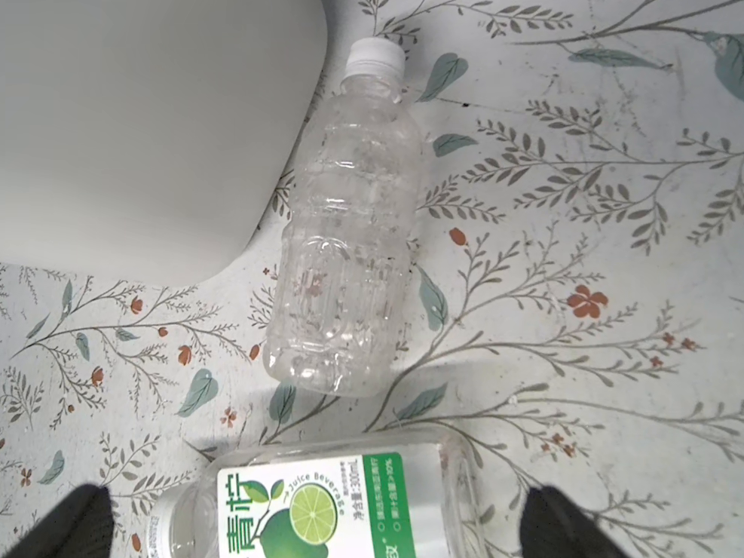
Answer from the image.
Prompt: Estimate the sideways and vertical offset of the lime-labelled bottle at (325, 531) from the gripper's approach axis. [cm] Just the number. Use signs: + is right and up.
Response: 0.5, -11.6

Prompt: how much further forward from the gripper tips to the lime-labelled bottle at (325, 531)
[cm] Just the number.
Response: 7.4

